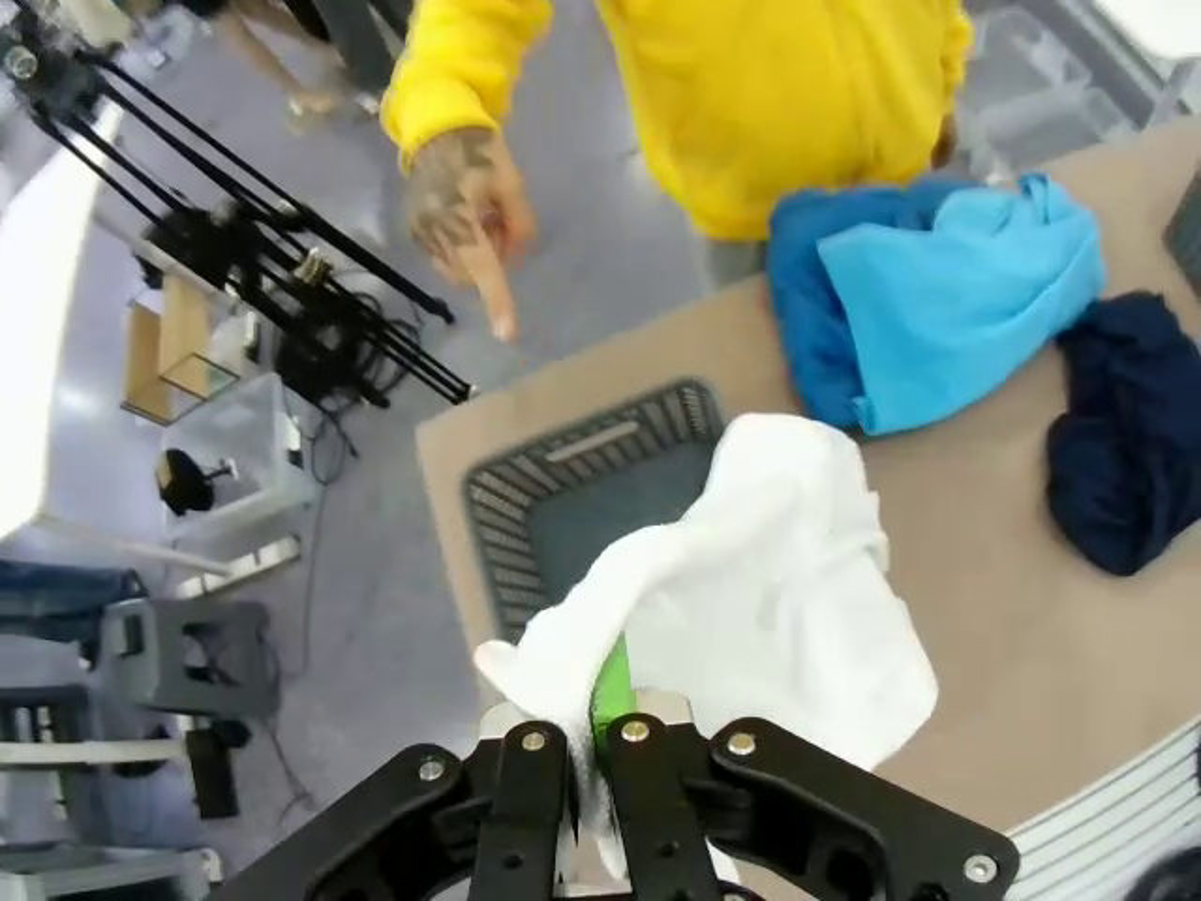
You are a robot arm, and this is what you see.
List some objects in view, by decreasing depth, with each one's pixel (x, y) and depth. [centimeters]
clear plastic bin: [246, 428]; 195.5 cm
gray plastic stool: [207, 657]; 179.5 cm
clear plastic bin: [1014, 57]; 155.6 cm
clear plastic bin: [1064, 122]; 144.2 cm
gray plastic basket: [541, 513]; 65.6 cm
navy blue cloth: [815, 335]; 58.8 cm
blue cloth: [897, 310]; 53.6 cm
navy blue cloth: [1124, 457]; 47.5 cm

